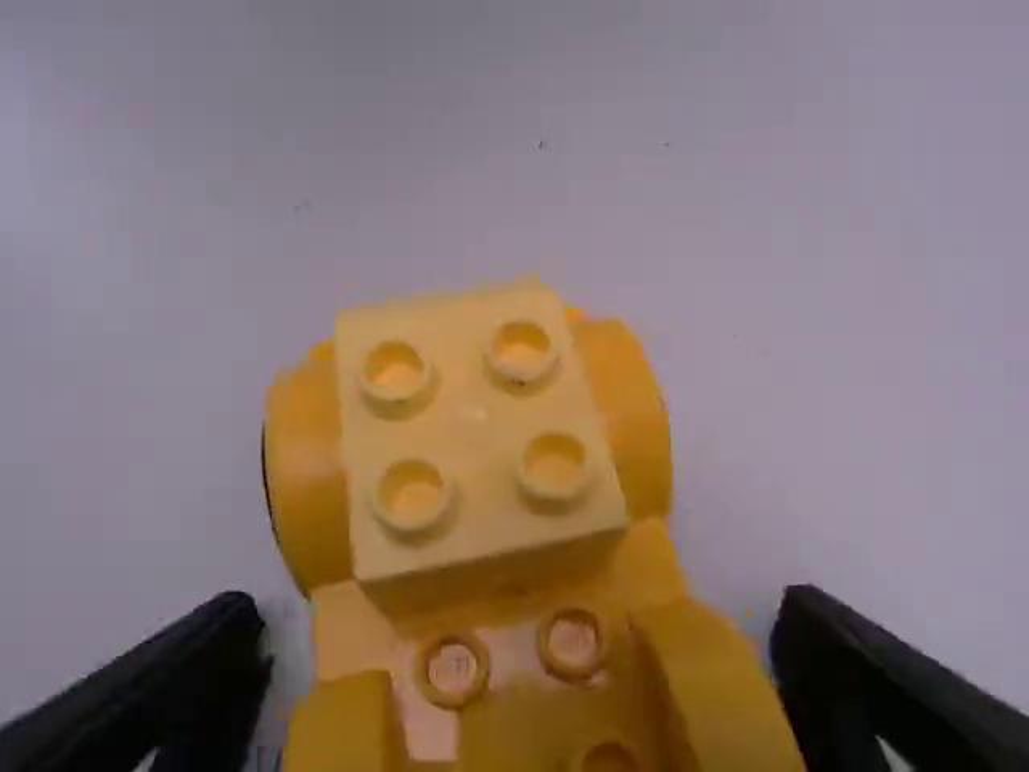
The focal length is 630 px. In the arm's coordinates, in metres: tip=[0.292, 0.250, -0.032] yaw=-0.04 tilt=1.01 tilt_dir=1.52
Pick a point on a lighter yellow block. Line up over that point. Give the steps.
Lighter yellow block: at (475, 425)
Going straight down, the gripper lands at: (521, 624)
Offset right in the picture ≈ -0.006 m
Offset up in the picture ≈ 0.017 m
Picture right, in the arm's axes = (cos(yaw), sin(yaw)) = (cos(-0.04), sin(-0.04)) = (0.999, -0.040)
Picture up, in the arm's axes = (-sin(yaw), cos(yaw)) = (0.040, 0.999)
Move = offset right × picture right + offset up × picture up = -0.006 × (0.999, -0.040) + 0.017 × (0.040, 0.999) = (-0.005, 0.017) m
New position = tip + move = (0.292, 0.250) + (-0.005, 0.017) = (0.287, 0.267) m
Length of the move = √((-0.005)² + 0.017²) = 0.018 m
Already lined up (within 0.02 m)? 0.018 < 0.02, so yes
